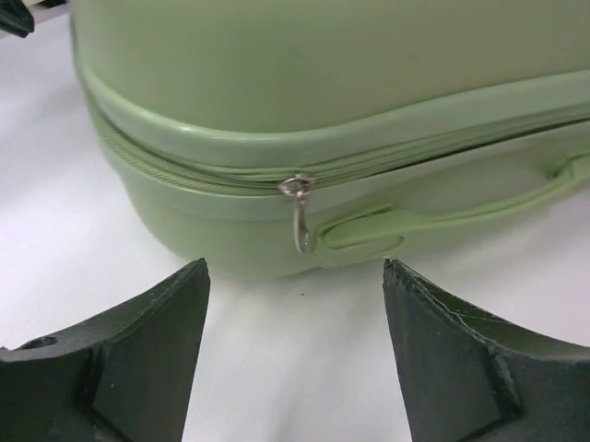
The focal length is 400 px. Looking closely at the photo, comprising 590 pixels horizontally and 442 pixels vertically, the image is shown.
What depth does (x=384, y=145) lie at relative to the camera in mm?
166

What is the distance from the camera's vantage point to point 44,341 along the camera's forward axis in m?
0.077

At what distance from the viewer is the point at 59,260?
0.881 feet

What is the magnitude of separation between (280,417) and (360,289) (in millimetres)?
97

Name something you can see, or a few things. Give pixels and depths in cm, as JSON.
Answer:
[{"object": "moulded green handle", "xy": [487, 214], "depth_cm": 23.0}]

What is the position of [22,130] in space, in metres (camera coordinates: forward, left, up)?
(0.344, 0.235, 0.078)

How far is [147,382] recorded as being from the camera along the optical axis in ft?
0.286

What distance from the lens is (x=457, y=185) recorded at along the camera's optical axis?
21.6 cm

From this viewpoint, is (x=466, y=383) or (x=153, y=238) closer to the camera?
(x=466, y=383)

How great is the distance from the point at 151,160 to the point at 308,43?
81 millimetres

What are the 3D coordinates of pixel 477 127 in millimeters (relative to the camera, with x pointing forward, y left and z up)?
(185, -86, 44)

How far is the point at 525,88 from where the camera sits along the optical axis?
0.597ft

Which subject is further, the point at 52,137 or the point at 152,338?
the point at 52,137

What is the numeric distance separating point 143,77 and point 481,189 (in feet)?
0.609

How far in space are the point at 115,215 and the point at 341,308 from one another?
0.177 metres

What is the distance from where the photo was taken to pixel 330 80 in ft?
0.462

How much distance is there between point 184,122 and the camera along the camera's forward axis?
14.3cm
